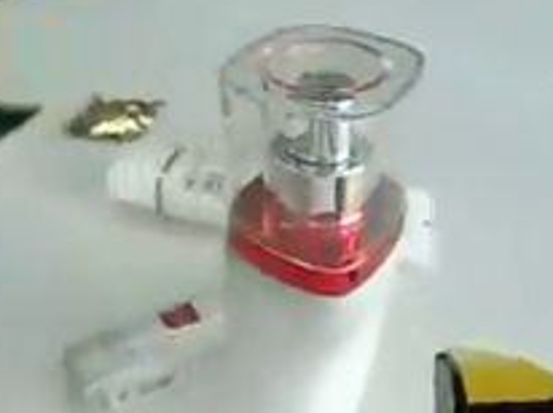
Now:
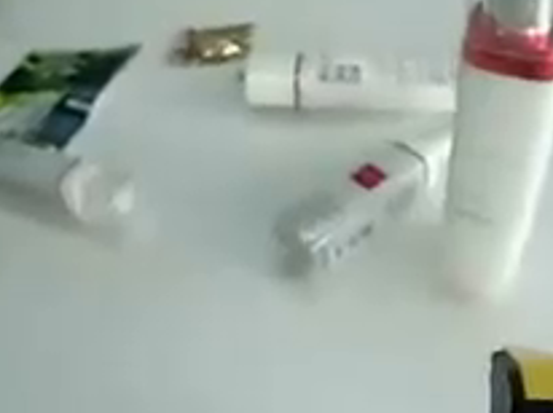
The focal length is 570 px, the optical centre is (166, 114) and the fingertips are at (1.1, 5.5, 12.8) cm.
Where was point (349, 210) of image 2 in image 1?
[144, 356]
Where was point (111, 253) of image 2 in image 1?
out of view
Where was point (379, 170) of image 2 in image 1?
[196, 312]
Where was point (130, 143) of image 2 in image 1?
out of view
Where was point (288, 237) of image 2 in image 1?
[73, 370]
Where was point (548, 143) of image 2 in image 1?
[368, 340]
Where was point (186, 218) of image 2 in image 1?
[1, 315]
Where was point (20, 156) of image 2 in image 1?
out of view
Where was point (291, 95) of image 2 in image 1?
[152, 196]
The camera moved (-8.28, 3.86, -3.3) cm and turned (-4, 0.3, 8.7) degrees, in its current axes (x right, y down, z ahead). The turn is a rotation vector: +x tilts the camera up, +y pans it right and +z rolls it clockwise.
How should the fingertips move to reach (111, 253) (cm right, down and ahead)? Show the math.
Match in image 1: out of view, so can't triangulate
Depth: about 30.6 cm
Right of the camera = (x - centre x) * depth / focal length = (111 - 166) * 30.6 / 570 = -3.0 cm
Down from the camera = (y - centre y) * depth / focal length = (253 - 114) * 30.6 / 570 = 7.5 cm
Offset = (right, down, depth) - fingertips = (-3.0, 7.5, 30.6) - (1.1, 5.5, 12.8) = (-4.1, 2.0, 17.8) cm
Between the fingers? no
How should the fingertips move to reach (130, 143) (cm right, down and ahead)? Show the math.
Match in image 1: out of view, so can't triangulate
Depth: about 38.7 cm
Right of the camera = (x - centre x) * depth / focal length = (130 - 166) * 38.7 / 570 = -2.4 cm
Down from the camera = (y - centre y) * depth / focal length = (143 - 114) * 38.7 / 570 = 2.0 cm
Offset = (right, down, depth) - fingertips = (-2.4, 2.0, 38.7) - (1.1, 5.5, 12.8) = (-3.5, -3.5, 25.9) cm
Between the fingers? no
